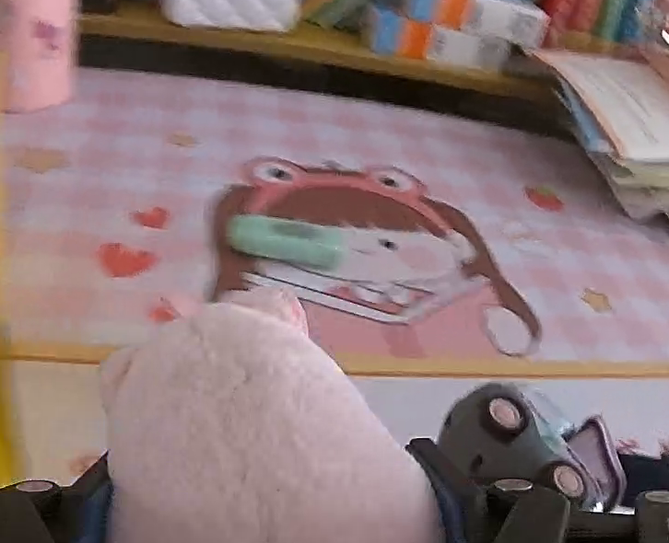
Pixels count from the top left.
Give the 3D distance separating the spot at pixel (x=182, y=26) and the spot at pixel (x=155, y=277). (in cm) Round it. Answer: Approx. 33 centimeters
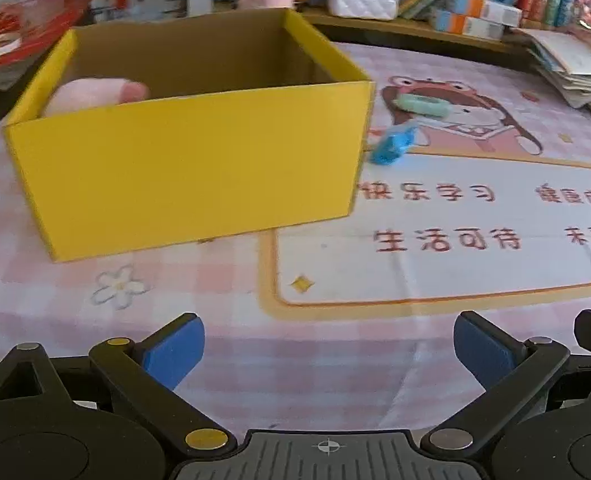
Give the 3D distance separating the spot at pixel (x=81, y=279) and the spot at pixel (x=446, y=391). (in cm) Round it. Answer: Approx. 28 centimeters
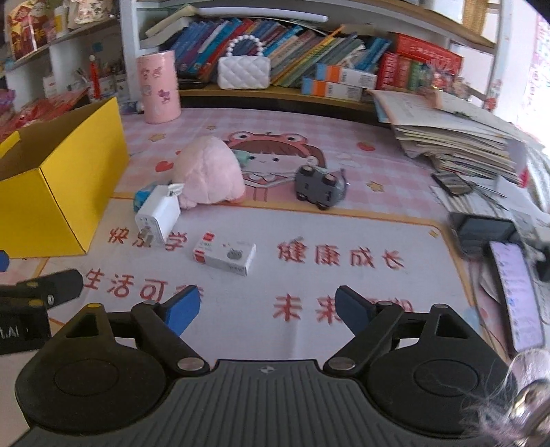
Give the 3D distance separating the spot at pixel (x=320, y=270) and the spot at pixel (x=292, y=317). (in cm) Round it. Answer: Approx. 6 centimeters
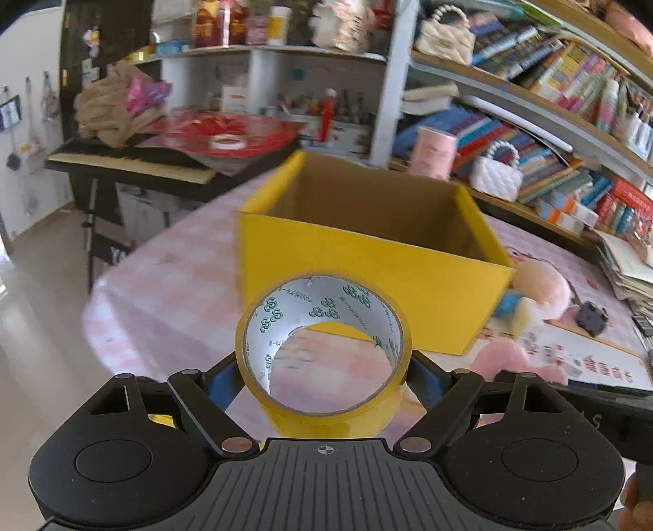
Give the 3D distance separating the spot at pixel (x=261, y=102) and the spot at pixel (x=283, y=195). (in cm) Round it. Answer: Approx. 67 centimeters
